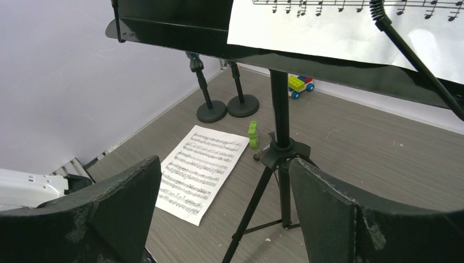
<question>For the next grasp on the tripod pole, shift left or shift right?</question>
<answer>right</answer>
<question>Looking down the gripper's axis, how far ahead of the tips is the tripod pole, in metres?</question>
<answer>0.118</answer>
